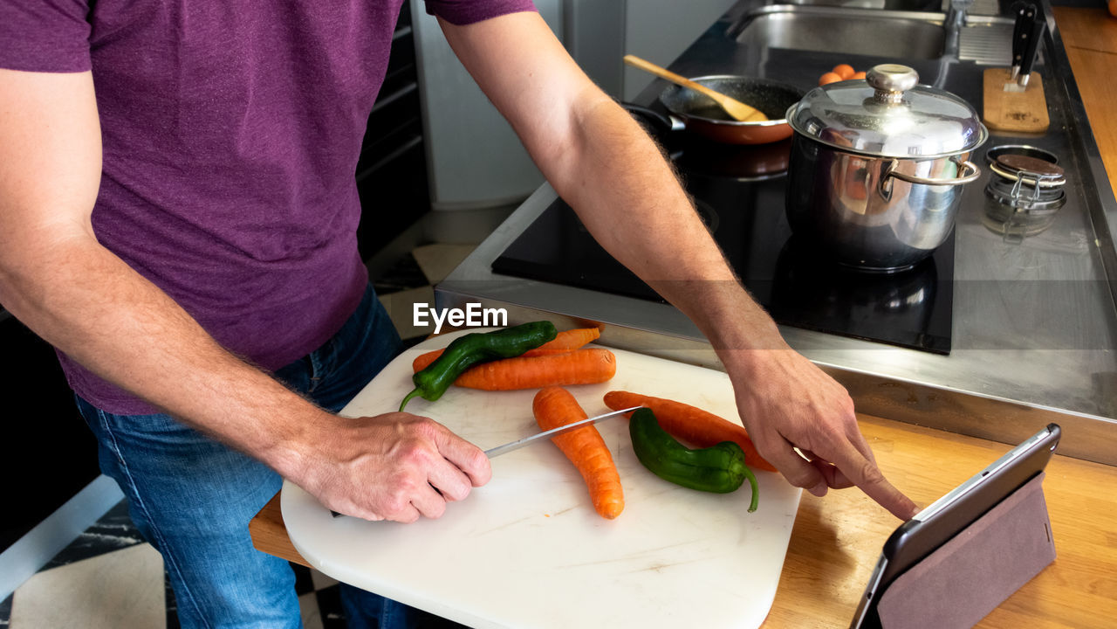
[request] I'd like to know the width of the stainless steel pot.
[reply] ~0.20 meters
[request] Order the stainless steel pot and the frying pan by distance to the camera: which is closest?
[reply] The stainless steel pot
